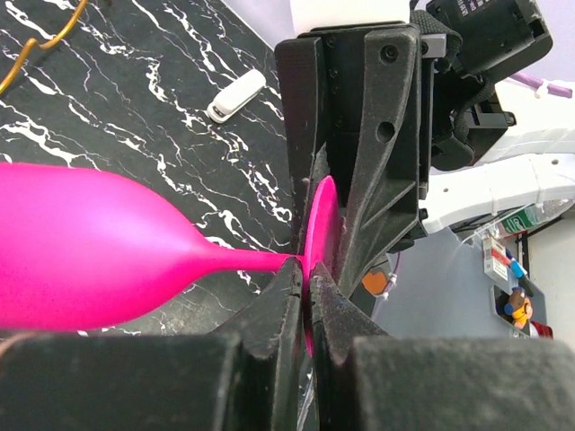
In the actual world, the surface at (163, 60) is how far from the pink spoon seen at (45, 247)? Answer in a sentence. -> In the real scene, the surface at (163, 60) and the pink spoon seen at (45, 247) are separated by 44.0 cm, point to point.
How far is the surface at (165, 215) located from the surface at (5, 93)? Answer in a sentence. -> From the surface at (165, 215) to the surface at (5, 93) it is 34.0 cm.
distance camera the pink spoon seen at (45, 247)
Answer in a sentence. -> From the lens, the pink spoon seen at (45, 247) is about 15.3 cm away.
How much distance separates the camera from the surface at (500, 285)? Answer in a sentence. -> The surface at (500, 285) has a depth from the camera of 83.1 cm.
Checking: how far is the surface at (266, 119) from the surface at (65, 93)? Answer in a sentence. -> The real-world distance between the surface at (266, 119) and the surface at (65, 93) is approximately 26.9 cm.
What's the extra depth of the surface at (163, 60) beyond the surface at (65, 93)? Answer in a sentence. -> Along the optical axis, the surface at (163, 60) is offset behind the surface at (65, 93) by 9.6 cm.
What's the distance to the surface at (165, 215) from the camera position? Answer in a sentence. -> In this image, the depth of the surface at (165, 215) is roughly 17.1 cm.
